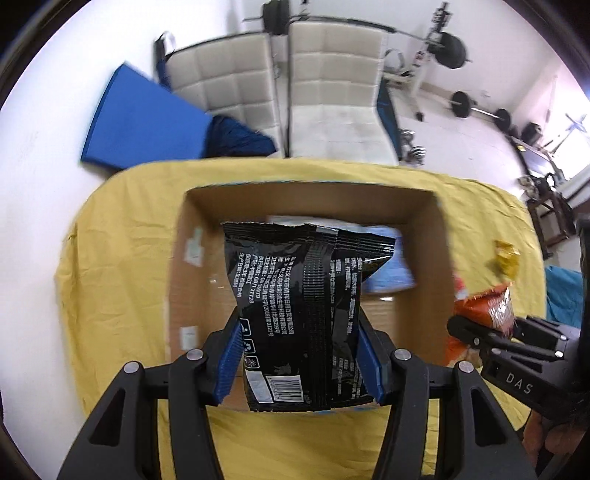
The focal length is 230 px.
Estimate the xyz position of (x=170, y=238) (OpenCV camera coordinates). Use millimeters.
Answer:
(-214, -19, 340)

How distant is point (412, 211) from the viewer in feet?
0.99

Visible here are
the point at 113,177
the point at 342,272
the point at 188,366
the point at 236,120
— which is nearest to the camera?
the point at 188,366

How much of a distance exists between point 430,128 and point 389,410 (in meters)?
1.93

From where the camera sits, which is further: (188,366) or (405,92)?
(405,92)

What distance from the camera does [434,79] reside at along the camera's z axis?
1427 millimetres

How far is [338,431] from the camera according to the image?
0.858 feet

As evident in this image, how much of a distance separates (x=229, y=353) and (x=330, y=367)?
50mm

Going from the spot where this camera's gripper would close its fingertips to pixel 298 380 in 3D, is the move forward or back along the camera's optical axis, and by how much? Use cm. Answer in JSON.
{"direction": "back", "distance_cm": 3.0}

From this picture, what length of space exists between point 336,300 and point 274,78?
32.70 inches

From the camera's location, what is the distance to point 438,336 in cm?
23.5

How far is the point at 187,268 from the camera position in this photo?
264 mm

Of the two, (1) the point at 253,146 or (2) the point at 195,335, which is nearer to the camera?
(2) the point at 195,335

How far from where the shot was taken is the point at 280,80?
3.672ft

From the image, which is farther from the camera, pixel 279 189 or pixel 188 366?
pixel 279 189

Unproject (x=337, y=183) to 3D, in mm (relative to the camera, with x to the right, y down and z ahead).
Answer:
(49, -78, 258)

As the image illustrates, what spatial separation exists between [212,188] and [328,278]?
0.22 metres

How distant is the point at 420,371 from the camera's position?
6.1 centimetres

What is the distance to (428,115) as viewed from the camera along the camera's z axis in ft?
4.82

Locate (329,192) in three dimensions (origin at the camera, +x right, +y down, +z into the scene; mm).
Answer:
(41, -71, 273)

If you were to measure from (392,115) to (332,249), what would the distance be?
1537mm

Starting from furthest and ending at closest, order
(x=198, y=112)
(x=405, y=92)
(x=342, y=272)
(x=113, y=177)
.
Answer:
(x=405, y=92) → (x=198, y=112) → (x=113, y=177) → (x=342, y=272)

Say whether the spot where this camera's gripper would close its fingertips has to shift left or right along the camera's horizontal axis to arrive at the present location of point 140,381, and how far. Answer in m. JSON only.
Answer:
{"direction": "left", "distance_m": 0.053}

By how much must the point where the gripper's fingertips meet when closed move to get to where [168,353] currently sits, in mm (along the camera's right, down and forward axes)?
(-143, 81, 73)

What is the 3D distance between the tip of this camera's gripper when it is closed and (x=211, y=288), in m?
0.23

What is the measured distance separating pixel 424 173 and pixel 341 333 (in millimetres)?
428

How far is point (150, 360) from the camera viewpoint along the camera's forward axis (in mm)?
275
